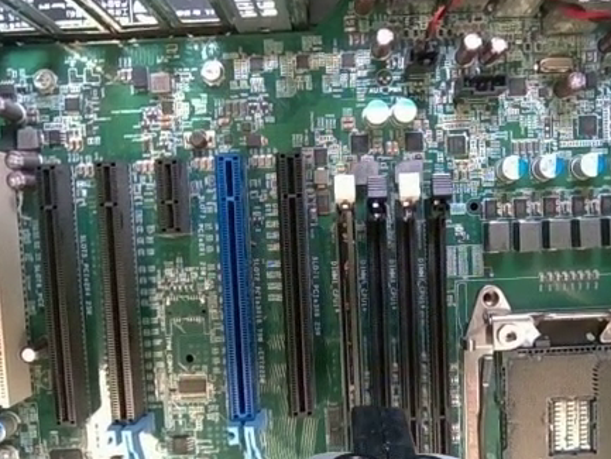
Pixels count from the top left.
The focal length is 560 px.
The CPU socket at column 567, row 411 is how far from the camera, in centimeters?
~19.0cm

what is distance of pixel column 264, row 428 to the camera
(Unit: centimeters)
~19.8cm

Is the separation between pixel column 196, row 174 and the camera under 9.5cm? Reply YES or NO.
NO

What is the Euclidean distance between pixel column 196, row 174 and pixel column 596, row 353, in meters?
~0.155m

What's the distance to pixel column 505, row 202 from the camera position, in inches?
~7.6in

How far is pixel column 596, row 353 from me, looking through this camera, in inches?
~7.4in

